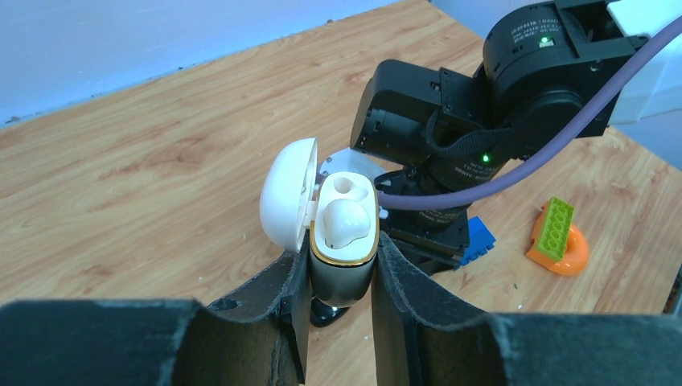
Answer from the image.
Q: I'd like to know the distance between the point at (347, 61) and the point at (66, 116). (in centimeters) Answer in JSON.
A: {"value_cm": 42.8}
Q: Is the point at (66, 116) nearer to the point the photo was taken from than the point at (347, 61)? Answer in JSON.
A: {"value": true}
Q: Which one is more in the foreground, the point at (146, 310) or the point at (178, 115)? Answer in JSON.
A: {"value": "point at (146, 310)"}
